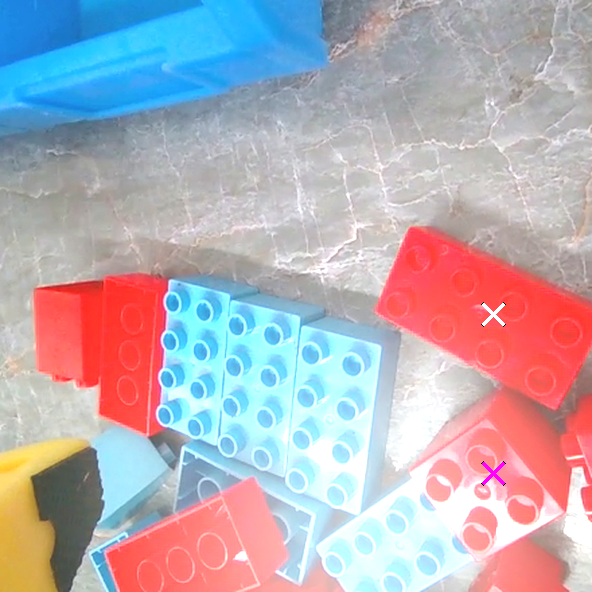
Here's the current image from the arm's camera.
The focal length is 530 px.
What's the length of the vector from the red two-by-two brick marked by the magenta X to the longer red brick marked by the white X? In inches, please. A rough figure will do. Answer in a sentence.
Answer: The distance of the red two-by-two brick marked by the magenta X from the longer red brick marked by the white X is about 2 inches.
